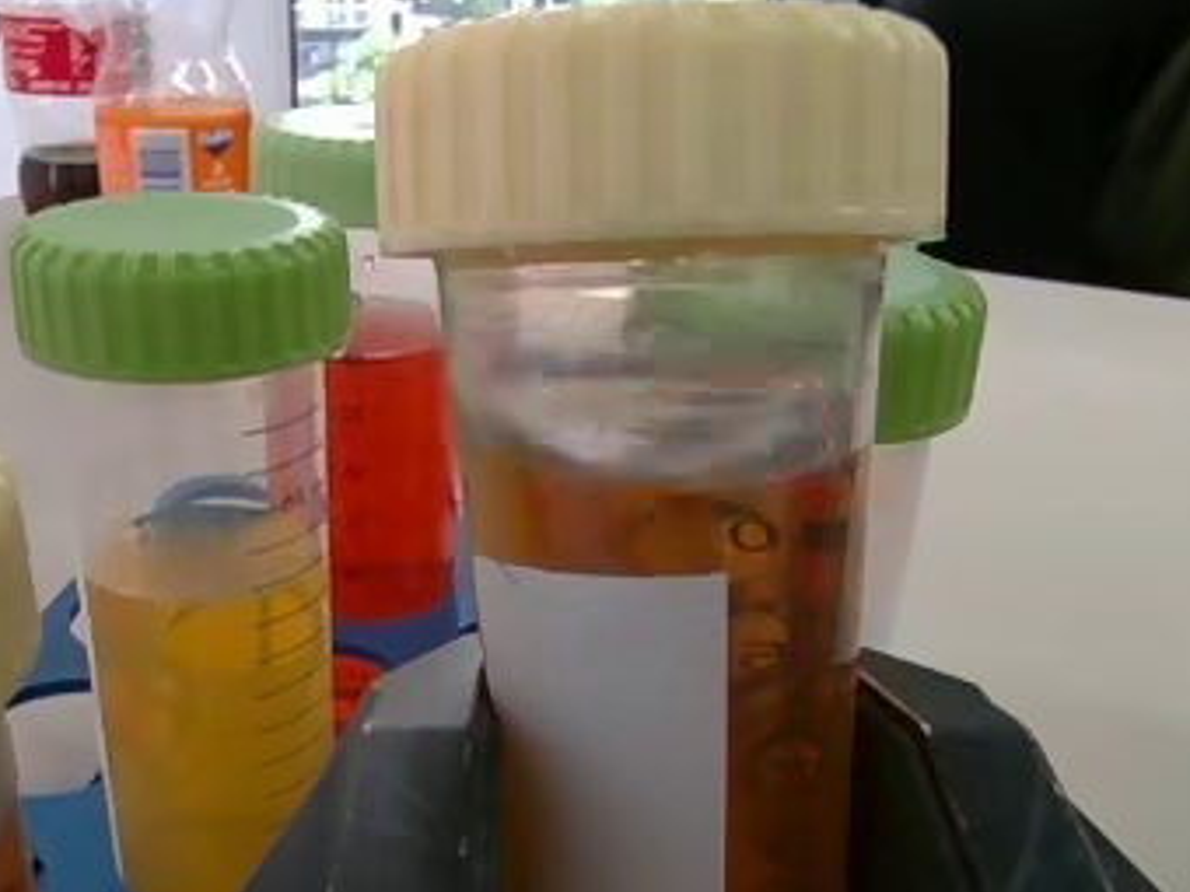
* **required jaw opening for the pale yellow cap at pixel (x=677, y=120) (centimetres):** 1
* **the pale yellow cap at pixel (x=677, y=120) tip-to-tip length (centimetres):** 3
* **the pale yellow cap at pixel (x=677, y=120) distance from lens (centimetres):** 7
